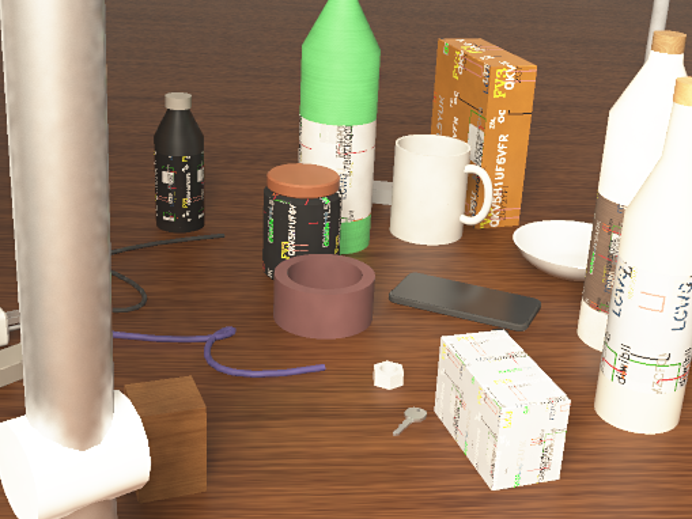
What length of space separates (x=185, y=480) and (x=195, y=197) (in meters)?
0.532

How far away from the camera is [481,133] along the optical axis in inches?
50.56

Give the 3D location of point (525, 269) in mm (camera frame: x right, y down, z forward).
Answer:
(209, 12, 1216)

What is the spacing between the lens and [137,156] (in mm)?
1528

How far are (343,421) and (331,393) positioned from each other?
48 millimetres

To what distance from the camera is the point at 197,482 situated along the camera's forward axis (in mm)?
794

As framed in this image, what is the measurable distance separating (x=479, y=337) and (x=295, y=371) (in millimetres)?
179

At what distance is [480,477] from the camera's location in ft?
2.717

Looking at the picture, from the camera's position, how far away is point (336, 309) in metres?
1.024

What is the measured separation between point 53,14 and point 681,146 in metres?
0.527

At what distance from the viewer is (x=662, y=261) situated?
2.739 ft

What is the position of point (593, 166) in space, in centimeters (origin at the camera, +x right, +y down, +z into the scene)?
(38.0, -14.3, 159.9)

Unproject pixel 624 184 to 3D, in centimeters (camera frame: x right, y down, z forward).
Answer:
(26.0, -7.0, 96.8)

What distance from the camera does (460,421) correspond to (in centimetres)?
86.1

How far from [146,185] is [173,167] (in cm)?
19.2

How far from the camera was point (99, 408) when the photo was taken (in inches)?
22.21

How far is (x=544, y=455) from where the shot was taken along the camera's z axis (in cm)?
81.3
